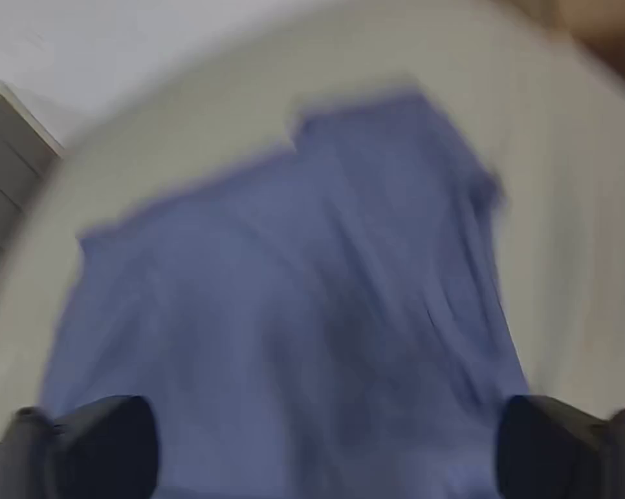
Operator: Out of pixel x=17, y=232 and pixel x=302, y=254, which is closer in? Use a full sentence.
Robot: Out of pixel x=17, y=232 and pixel x=302, y=254, closest to the camera is pixel x=302, y=254.
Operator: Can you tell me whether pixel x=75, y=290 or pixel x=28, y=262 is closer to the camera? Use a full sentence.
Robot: Depth-wise, of pixel x=75, y=290 and pixel x=28, y=262, the nearer is pixel x=75, y=290.
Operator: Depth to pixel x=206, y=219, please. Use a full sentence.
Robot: Relative to the camera, pixel x=206, y=219 sits at a depth of 47.1 cm.
